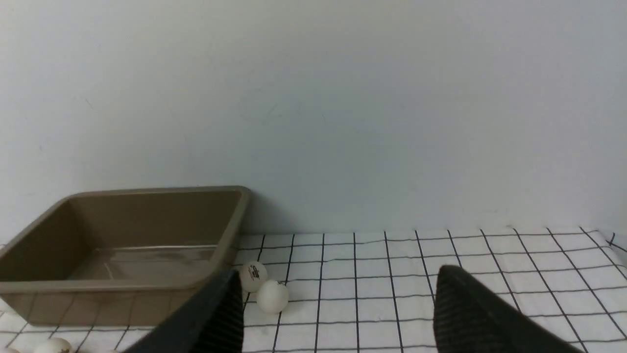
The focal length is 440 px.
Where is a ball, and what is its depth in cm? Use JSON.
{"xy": [273, 294], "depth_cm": 54.0}
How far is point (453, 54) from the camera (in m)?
0.547
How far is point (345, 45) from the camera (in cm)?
55.7
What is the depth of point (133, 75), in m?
0.609
